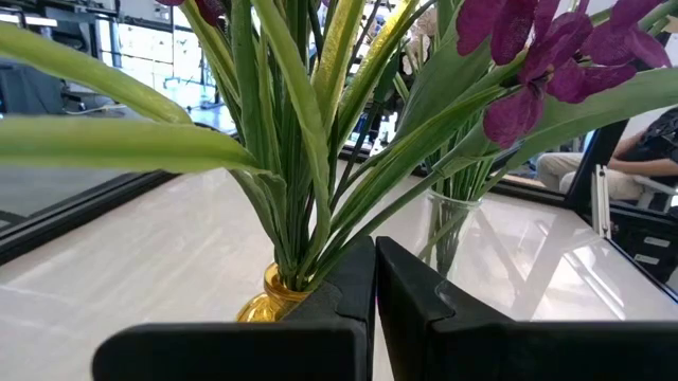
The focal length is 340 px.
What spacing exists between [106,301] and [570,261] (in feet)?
1.868

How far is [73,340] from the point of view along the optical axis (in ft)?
0.838

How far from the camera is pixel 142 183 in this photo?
1.582 ft

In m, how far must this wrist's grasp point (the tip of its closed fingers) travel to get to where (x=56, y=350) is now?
0.272

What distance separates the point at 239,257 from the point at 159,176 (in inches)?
9.46

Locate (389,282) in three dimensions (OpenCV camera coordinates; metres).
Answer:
(0.011, 0.021, 0.083)

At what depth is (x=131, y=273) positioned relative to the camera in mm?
330

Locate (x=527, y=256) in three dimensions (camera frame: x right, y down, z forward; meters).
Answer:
(0.265, 0.089, 0.489)

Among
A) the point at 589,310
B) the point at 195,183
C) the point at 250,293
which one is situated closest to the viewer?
the point at 250,293

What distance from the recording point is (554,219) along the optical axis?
0.627m

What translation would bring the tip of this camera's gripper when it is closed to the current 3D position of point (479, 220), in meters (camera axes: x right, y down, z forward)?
(0.220, 0.025, 0.465)

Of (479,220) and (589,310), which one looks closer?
(589,310)

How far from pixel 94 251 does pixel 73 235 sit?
42mm

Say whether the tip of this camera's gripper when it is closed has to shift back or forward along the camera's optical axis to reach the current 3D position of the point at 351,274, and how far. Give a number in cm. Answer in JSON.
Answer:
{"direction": "back", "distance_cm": 3.2}

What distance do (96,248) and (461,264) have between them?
42.2 cm

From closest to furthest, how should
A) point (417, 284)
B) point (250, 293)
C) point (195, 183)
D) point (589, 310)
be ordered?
point (417, 284)
point (250, 293)
point (589, 310)
point (195, 183)

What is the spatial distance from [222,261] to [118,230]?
13.0cm

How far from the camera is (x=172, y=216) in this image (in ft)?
1.431

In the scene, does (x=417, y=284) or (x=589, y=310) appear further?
(x=589, y=310)

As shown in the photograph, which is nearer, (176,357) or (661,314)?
(176,357)

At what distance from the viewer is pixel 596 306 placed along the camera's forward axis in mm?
402

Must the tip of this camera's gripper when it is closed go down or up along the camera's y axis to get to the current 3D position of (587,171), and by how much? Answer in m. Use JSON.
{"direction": "up", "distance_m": 0.062}

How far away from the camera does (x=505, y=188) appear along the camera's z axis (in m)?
0.710

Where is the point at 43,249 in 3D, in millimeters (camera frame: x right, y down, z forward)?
(-296, 54, 337)

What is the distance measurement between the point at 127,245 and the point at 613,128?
79.4cm

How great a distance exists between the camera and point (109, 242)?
0.365m

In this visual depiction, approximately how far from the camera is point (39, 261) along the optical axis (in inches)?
12.63
